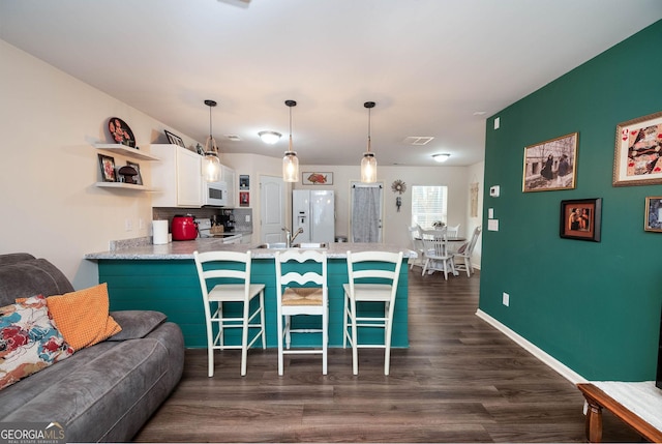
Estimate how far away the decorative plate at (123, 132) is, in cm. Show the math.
Opposite edges: (109, 118), (136, 148)
Actual size ~ 39.7 cm
Apparent size = sqrt((136 - 109)**2 + (148 - 118)**2) = 40 px
Focal length ~ 260 px
Depth = focal length * actual size / apparent size = 260 * 39.7 / 40 = 258.1 cm
